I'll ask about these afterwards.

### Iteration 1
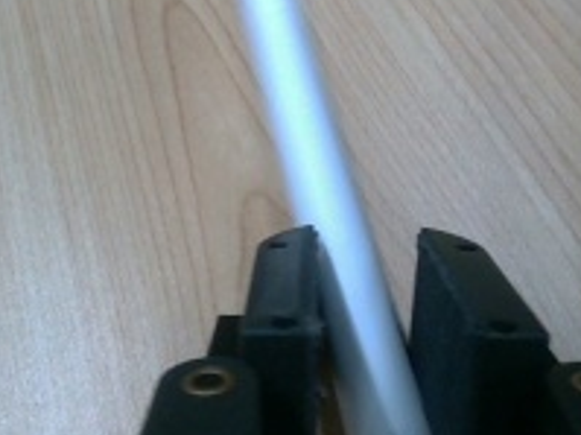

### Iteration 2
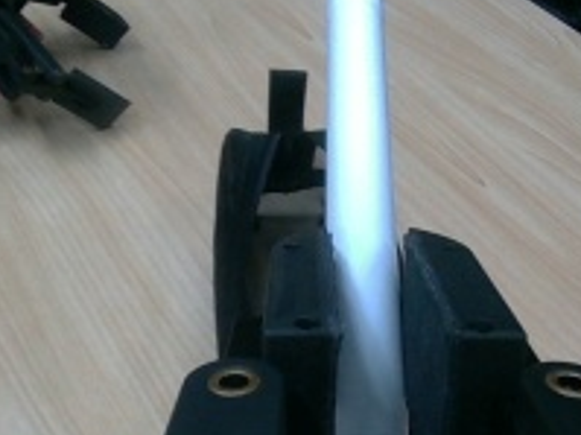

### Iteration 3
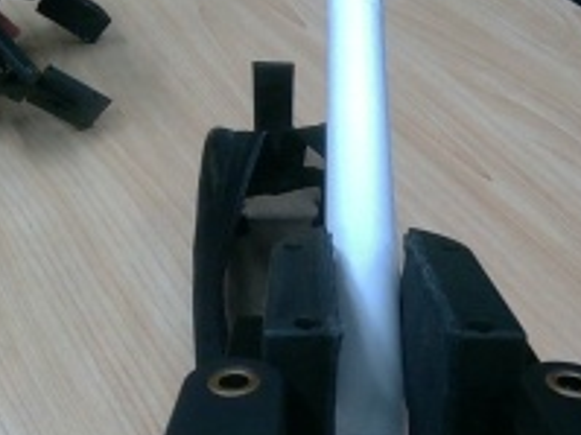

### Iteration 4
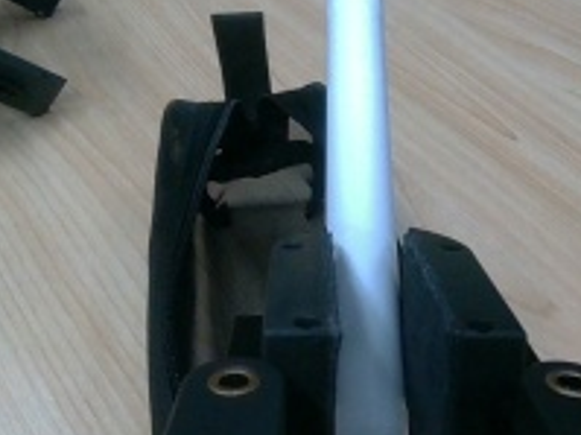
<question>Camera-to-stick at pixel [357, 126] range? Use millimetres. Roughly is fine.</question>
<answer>135 mm.</answer>
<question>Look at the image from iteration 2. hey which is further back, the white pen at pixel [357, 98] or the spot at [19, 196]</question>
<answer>The spot at [19, 196].</answer>
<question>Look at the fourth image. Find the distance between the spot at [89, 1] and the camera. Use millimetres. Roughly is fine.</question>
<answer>388 mm.</answer>
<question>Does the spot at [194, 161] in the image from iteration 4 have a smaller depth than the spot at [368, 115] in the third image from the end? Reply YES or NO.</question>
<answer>NO.</answer>
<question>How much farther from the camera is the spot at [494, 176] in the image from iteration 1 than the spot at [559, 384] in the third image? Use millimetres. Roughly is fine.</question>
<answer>57 mm.</answer>
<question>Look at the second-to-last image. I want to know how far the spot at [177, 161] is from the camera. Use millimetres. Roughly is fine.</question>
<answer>358 mm.</answer>
